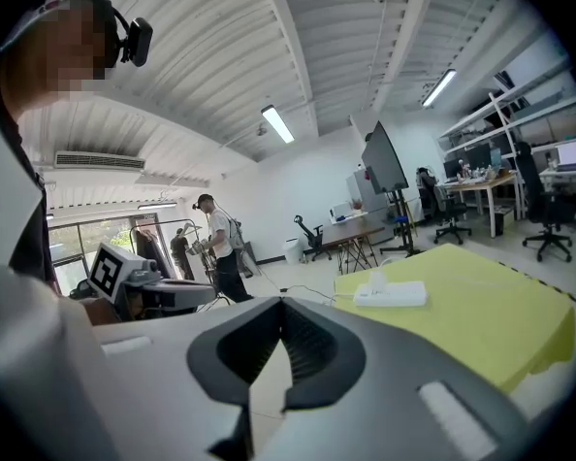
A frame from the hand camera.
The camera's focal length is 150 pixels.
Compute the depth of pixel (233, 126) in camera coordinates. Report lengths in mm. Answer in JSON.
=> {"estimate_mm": 2129}
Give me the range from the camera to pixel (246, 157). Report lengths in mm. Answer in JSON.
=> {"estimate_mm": 3103}
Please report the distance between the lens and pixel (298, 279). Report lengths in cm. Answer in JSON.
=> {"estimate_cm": 254.4}
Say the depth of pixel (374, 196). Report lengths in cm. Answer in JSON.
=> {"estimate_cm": 253.7}
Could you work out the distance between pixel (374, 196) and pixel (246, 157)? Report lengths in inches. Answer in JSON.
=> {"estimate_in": 113.6}
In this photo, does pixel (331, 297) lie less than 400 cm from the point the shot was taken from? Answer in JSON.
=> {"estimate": true}
